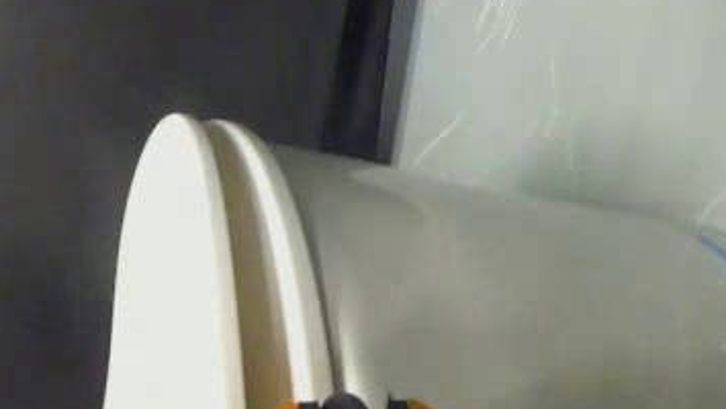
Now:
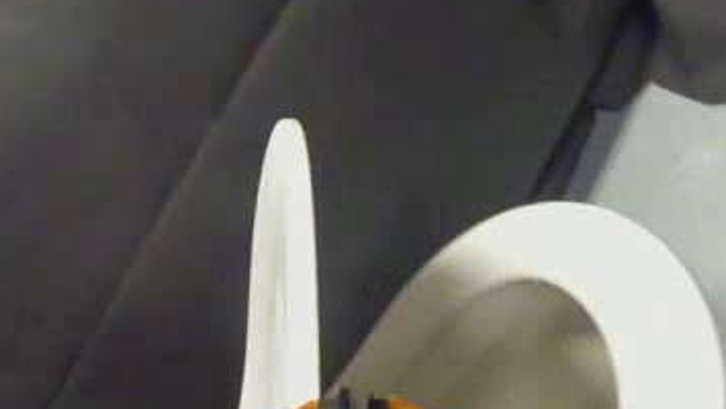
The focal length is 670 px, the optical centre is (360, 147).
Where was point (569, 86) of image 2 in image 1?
out of view
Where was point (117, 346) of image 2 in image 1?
out of view
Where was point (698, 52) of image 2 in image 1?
out of view
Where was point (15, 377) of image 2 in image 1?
out of view
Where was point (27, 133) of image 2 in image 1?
out of view
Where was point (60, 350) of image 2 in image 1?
out of view
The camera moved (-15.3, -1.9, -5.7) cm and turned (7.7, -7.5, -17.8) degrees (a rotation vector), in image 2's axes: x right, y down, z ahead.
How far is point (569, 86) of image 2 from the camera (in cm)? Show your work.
Same point in image 1: out of view, so can't triangulate
Depth by eye ≈ 81.1 cm
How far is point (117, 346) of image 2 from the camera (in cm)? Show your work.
Same point in image 1: out of view, so can't triangulate
Depth by eye ≈ 74.1 cm
